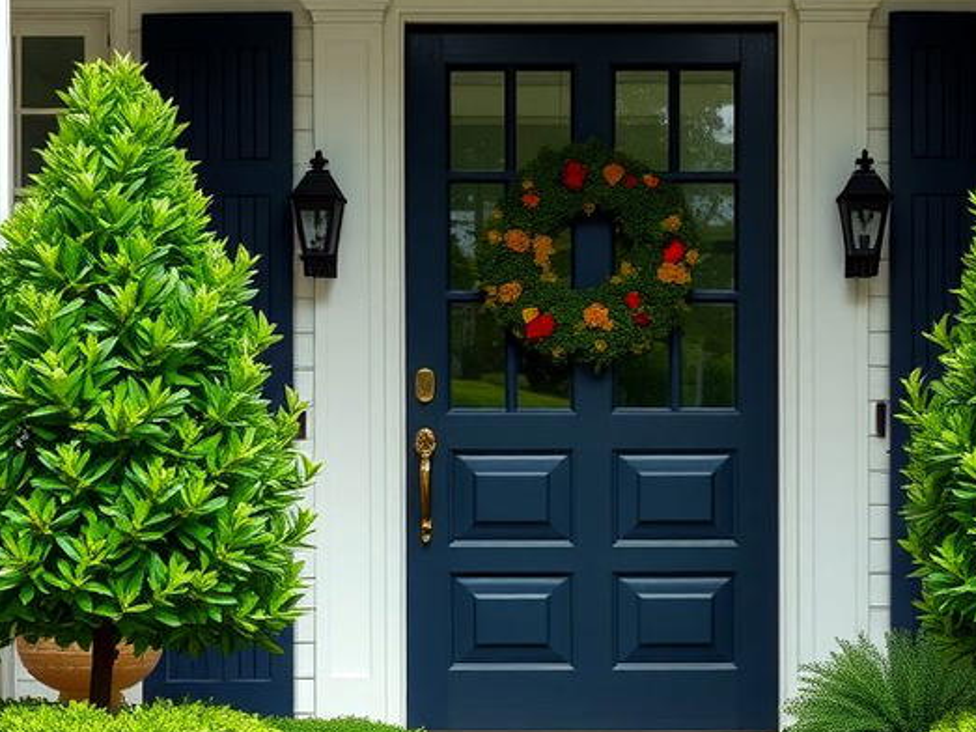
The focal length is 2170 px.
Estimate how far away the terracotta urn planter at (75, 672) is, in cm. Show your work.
Opposite edges: (14, 650), (159, 661)
Physical size ~ 34.7 cm
Size in the image = sqrt((159 - 14)**2 + (661 - 650)**2) = 145 px
Distance = focal length * physical size / size in the image = 2170 * 34.7 / 145 = 519.3 cm
